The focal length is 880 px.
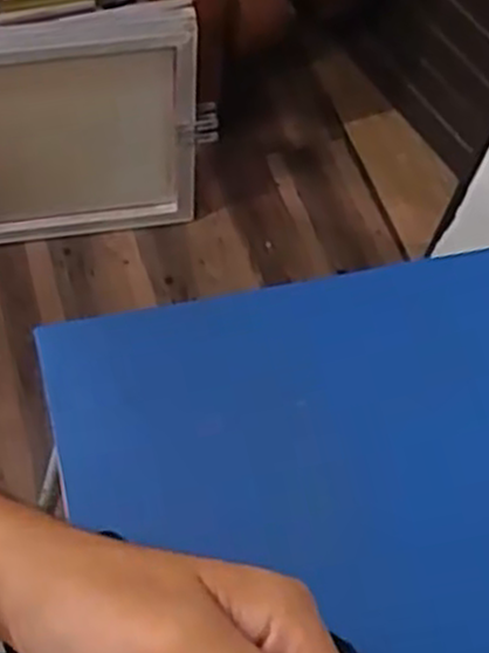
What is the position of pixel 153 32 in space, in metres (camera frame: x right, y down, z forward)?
(-0.159, -0.513, 1.494)

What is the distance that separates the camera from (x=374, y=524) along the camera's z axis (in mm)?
856

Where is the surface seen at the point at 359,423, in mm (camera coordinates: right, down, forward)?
(107, 91, 861)

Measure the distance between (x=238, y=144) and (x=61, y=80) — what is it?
47.7 cm

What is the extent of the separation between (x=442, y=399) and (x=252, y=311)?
201mm

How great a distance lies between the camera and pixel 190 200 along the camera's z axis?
1.85 meters

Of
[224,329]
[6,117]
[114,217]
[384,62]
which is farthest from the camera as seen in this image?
[384,62]

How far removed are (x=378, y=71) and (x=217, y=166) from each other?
18.66 inches

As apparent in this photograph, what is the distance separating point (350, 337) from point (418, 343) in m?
0.07

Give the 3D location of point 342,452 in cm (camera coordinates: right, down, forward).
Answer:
(9.0, 11.9, 85.6)

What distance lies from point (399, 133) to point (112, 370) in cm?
149.2

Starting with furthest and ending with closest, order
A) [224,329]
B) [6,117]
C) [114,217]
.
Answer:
1. [114,217]
2. [6,117]
3. [224,329]

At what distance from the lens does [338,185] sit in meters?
2.00

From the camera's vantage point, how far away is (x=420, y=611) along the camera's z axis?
838mm

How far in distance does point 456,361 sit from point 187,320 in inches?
10.32

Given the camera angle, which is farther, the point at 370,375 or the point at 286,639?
the point at 370,375

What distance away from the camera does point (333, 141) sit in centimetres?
207.2

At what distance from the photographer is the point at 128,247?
1850 mm

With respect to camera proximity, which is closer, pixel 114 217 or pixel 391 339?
pixel 391 339

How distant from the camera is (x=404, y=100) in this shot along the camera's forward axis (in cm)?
210.1

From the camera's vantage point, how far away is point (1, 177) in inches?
68.38

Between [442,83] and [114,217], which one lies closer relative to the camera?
[114,217]

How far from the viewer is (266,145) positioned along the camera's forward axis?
194.0 cm
